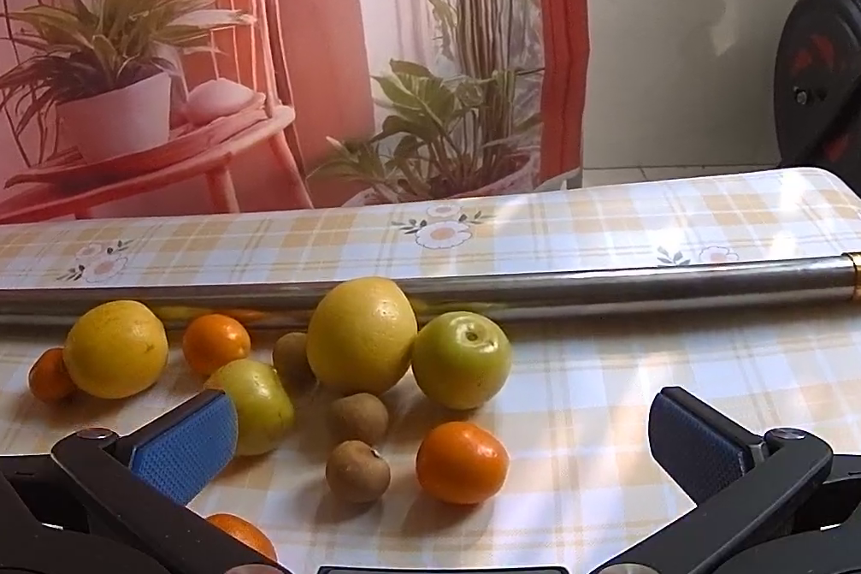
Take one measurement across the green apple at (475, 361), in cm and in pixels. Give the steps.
True size ≈ 4.7 cm
Edge pixels: (411, 361), (512, 361)
Size in the image = 512 − 411 = 101 px
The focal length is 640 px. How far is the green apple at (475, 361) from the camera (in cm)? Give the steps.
Distance from the camera = focal length × true size / size in the image = 640 × 4.7 / 101 = 29.8 cm
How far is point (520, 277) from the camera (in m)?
0.348
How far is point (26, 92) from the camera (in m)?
0.587
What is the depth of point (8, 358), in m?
0.363
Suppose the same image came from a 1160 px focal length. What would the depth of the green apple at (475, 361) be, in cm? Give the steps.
Distance from the camera = focal length × true size / size in the image = 1160 × 4.7 / 101 = 54.0 cm
